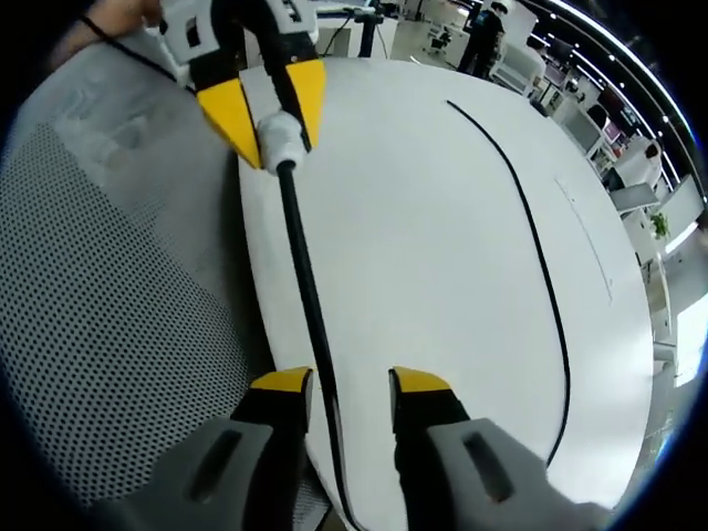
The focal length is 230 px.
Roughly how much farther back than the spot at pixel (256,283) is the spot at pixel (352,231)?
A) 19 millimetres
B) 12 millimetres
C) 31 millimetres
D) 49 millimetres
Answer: C) 31 millimetres
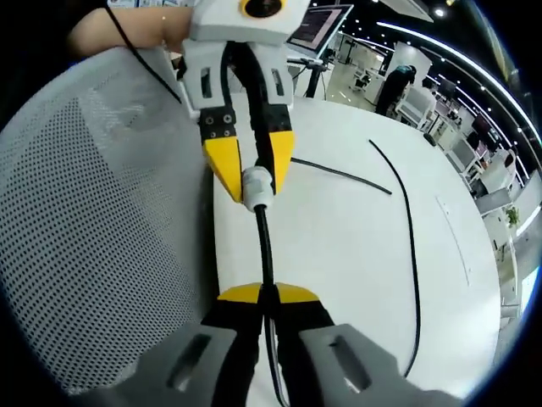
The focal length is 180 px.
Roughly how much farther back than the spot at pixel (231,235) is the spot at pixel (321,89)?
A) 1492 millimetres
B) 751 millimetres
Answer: A) 1492 millimetres
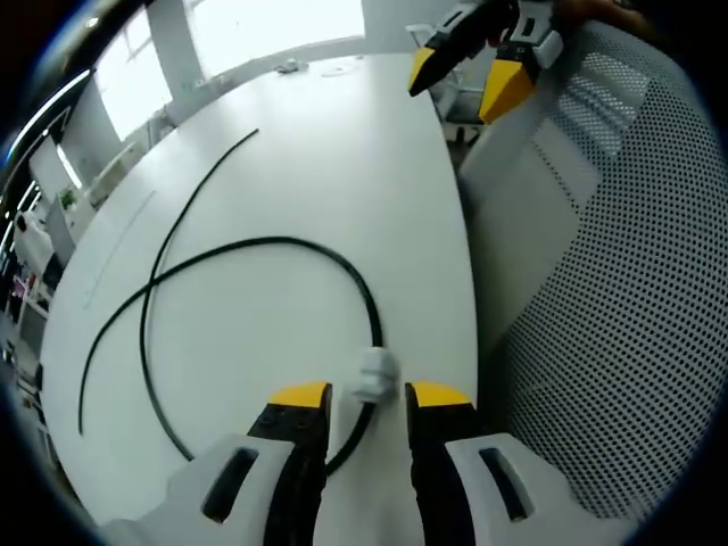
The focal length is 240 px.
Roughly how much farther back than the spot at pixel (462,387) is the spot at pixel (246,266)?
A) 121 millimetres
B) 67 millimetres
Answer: B) 67 millimetres
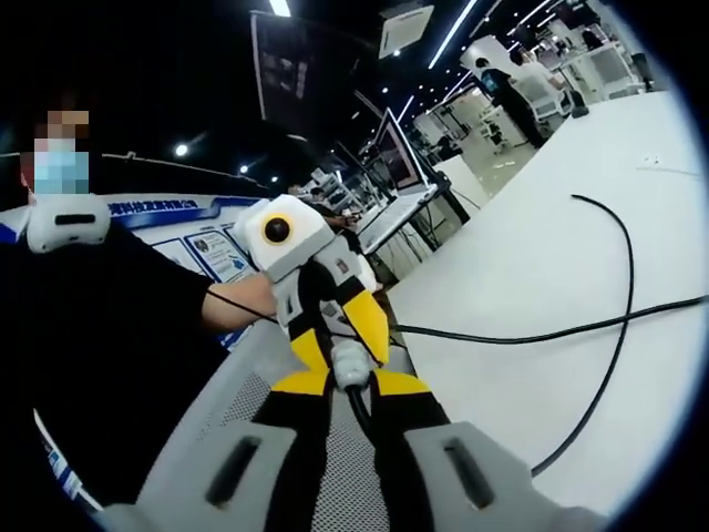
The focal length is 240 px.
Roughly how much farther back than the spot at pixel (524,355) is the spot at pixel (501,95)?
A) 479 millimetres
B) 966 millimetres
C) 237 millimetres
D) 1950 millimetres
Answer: D) 1950 millimetres
